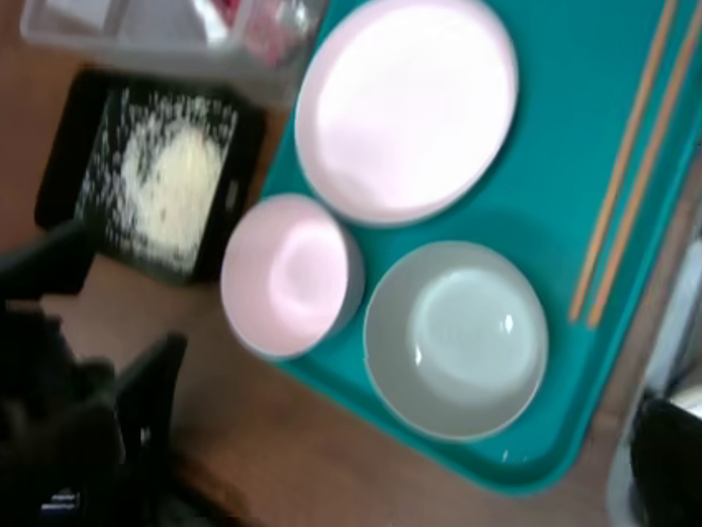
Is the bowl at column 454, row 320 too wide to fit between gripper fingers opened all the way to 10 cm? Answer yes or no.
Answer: Yes
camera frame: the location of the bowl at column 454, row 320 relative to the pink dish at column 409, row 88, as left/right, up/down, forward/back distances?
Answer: Right: 2.8 cm, down: 17.4 cm and back: 4.4 cm
